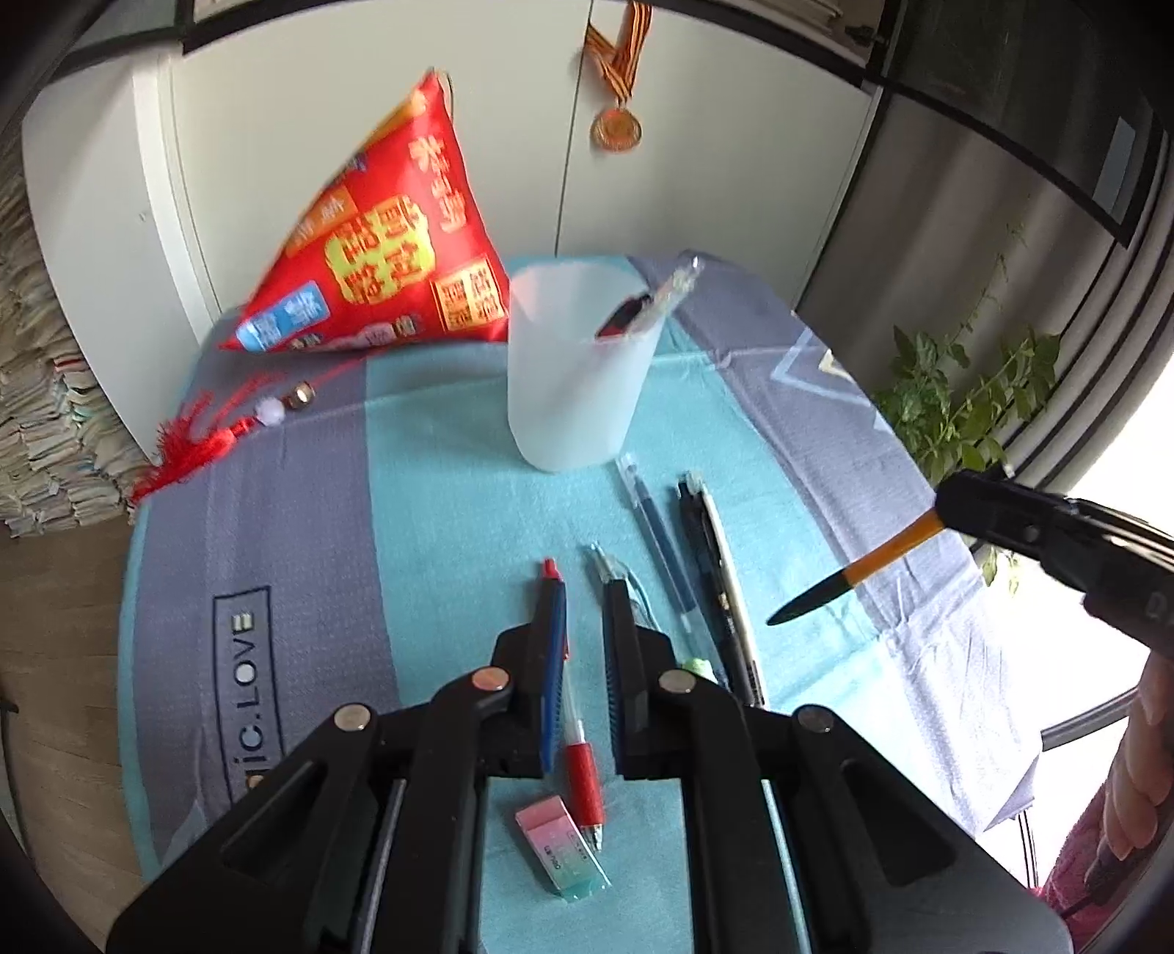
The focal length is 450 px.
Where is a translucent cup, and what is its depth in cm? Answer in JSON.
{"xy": [572, 385], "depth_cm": 20.0}
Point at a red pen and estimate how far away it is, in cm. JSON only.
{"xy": [580, 759], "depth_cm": 15.9}
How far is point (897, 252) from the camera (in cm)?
60.7
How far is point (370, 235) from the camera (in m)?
0.206
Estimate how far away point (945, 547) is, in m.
0.261
